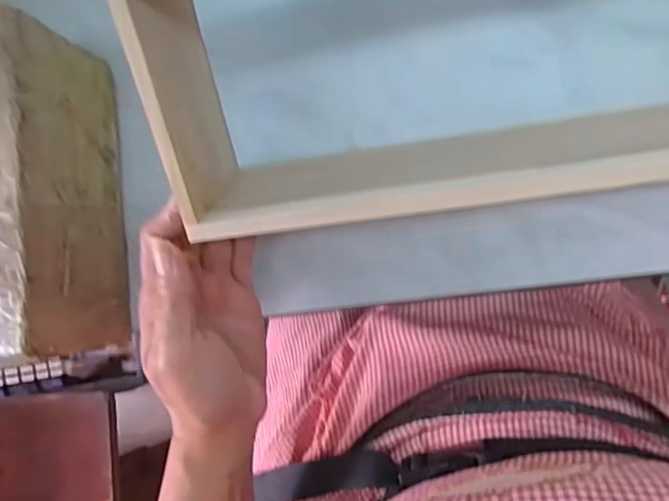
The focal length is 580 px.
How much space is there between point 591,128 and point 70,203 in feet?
1.094

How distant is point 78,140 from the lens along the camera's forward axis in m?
0.396

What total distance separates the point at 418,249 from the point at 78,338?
224 millimetres

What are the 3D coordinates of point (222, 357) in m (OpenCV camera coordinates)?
(-0.064, 0.062, 0.334)

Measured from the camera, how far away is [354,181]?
367 mm

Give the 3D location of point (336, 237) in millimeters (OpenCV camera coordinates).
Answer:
(2, -8, 386)

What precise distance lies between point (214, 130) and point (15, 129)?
117mm

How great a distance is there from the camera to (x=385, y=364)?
1.409ft

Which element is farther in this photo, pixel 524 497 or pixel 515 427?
pixel 515 427

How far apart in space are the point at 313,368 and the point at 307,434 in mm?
61

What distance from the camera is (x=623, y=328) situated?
41.4cm

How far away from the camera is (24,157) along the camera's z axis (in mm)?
348

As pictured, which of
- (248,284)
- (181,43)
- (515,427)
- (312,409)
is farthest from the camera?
(312,409)

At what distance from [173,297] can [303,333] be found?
22.3 centimetres

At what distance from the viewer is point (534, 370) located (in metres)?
0.372

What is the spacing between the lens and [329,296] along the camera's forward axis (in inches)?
15.55

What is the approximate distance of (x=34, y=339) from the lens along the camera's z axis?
0.336 meters

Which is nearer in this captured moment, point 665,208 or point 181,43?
point 181,43

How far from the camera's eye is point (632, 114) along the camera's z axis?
353 millimetres

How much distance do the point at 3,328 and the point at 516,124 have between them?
1.093 ft

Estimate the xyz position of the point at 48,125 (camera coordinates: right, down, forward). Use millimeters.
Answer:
(-176, -77, 369)

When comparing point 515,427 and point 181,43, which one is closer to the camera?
point 181,43

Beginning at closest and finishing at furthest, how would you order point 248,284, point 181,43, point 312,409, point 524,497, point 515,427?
point 524,497 < point 181,43 < point 515,427 < point 248,284 < point 312,409
